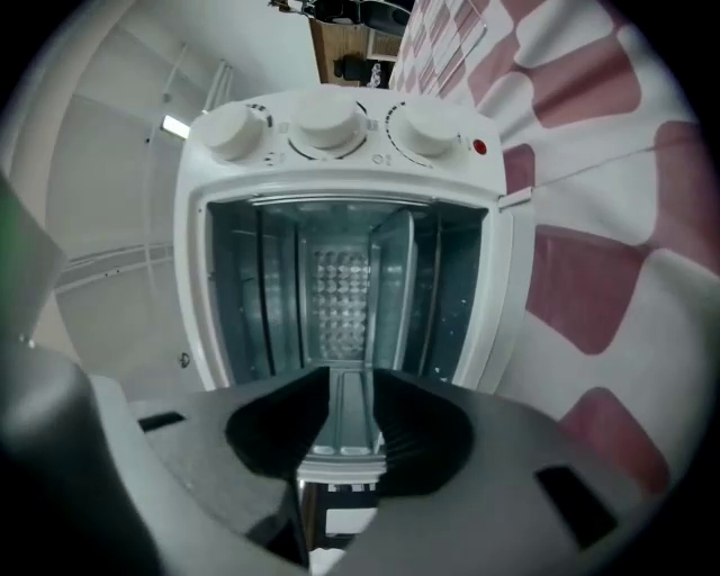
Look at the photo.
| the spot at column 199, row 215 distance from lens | 126 mm |
